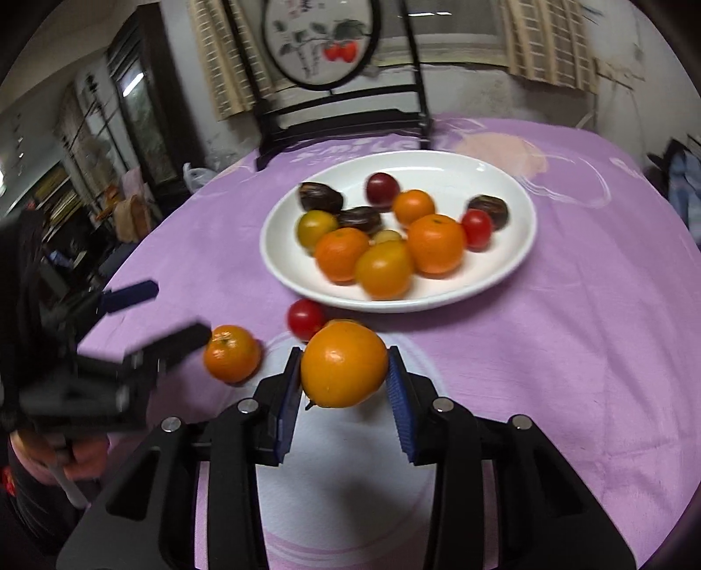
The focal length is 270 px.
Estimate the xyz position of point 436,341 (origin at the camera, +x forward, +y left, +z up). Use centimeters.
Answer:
(16.6, -5.8, -3.6)

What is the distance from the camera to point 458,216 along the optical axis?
24.1 centimetres

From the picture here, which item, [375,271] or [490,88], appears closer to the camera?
[375,271]

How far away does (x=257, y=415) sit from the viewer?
0.070m

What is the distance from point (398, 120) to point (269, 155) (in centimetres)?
28.6

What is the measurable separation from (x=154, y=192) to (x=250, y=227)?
70.31 inches

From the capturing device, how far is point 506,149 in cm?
32.0

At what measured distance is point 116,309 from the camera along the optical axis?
0.160 m

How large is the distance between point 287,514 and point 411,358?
0.123 m

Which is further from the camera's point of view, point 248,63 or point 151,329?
point 248,63

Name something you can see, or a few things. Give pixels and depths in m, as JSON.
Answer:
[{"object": "smooth orange fruit", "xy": [344, 371], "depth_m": 0.096}, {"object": "white plate", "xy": [438, 175], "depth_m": 0.289}]

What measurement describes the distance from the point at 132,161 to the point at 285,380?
86.08 inches

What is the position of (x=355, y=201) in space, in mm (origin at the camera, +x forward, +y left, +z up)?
(301, -9, 98)

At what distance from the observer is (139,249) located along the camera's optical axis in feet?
1.253

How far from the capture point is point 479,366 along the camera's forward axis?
5.75 inches

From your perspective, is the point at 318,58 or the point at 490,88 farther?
the point at 490,88

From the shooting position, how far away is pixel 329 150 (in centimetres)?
46.3

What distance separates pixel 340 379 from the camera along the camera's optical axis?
95 mm
